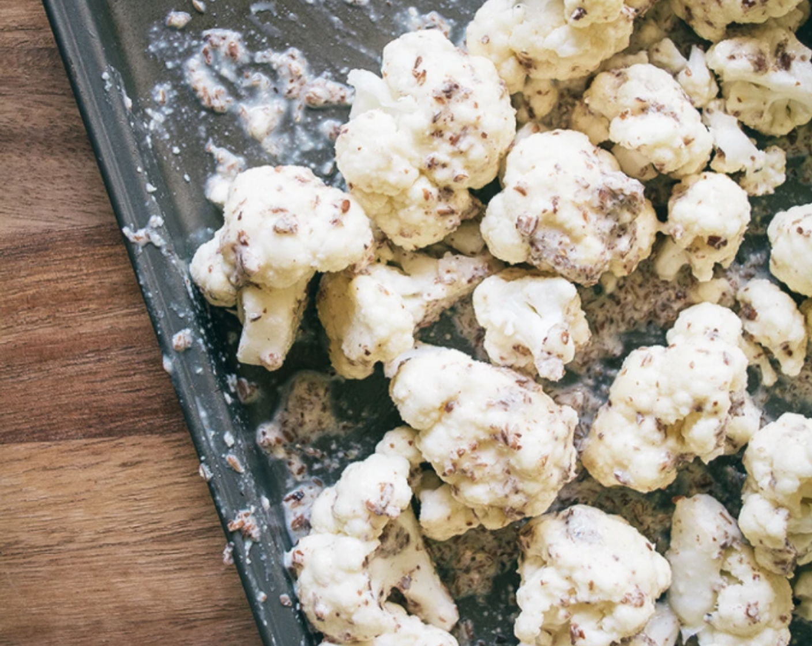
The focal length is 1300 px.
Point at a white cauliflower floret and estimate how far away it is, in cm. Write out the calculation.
Pixel: (425, 136)
Endpoints: (397, 244), (447, 41)
Span in the image = √((447 − 397)² + (244 − 41)²) = 209 px
True span ≈ 5.2 cm
Depth = focal length × true span ÷ span in the image = 1300 × 5.2 ÷ 209 = 32.3 cm
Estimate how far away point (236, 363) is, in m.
0.334
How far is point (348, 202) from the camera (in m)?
0.318
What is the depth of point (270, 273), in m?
0.312
